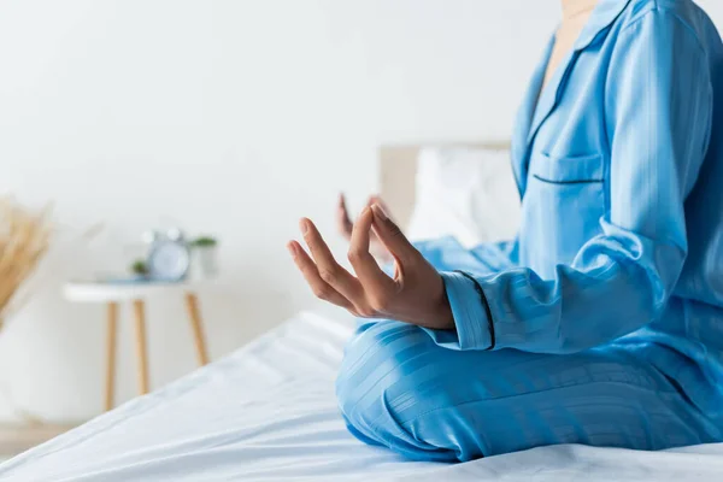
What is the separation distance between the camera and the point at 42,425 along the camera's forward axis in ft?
10.8

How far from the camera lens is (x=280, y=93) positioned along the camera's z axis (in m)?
3.05

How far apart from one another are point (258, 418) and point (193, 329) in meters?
1.95

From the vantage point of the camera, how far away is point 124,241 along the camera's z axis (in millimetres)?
3215

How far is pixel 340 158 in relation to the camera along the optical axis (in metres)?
3.02

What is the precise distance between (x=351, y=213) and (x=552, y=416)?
202 cm

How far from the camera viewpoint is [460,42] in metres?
2.88

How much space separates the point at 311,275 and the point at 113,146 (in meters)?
2.52

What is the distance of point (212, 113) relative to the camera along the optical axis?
3.12m

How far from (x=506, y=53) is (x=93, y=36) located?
1.39 metres

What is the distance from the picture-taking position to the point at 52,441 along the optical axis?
1.16 meters

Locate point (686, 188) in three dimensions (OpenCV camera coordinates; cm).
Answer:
(37, -6, 106)

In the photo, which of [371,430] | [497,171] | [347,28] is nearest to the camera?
[371,430]

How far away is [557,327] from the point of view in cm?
92

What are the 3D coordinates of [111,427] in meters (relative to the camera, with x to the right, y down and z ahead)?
(-0.33, 0.25, 1.24)

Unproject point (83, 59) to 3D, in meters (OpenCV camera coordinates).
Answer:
(-0.94, -0.62, 3.20)

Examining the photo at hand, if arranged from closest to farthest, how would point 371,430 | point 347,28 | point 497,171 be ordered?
point 371,430, point 497,171, point 347,28

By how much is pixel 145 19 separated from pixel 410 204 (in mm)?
1113

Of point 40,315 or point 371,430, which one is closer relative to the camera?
point 371,430

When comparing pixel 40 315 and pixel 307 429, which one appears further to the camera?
pixel 40 315

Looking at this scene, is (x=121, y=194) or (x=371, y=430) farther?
(x=121, y=194)

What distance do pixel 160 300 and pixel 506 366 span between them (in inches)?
94.5

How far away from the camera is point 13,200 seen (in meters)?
3.26
